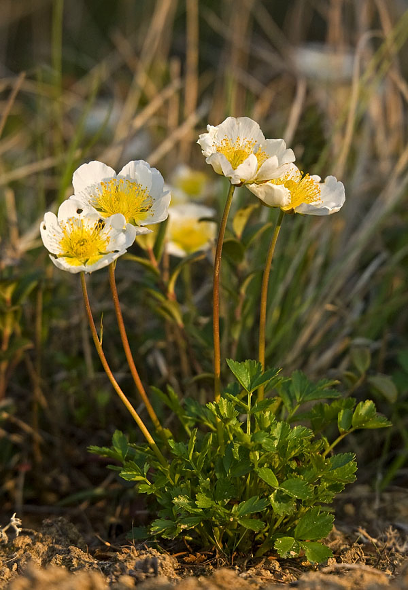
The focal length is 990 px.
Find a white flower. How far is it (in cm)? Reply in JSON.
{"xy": [86, 237], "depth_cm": 30.2}
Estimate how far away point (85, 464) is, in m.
0.412
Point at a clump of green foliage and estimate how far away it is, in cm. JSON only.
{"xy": [251, 464], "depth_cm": 30.6}
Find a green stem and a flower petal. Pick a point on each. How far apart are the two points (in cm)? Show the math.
Green stem: at (217, 311), depth ≈ 31.2 cm
Flower petal: at (327, 199), depth ≈ 32.0 cm
Offset across the image ≈ 5.1 cm
Depth offset = 32.0 − 31.2 = 0.8 cm
Straight-line distance = √(offset across the image² + depth offset²) = √(5.1² + 0.8²) = 5.2 cm
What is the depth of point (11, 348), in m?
0.374
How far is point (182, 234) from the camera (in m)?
0.421
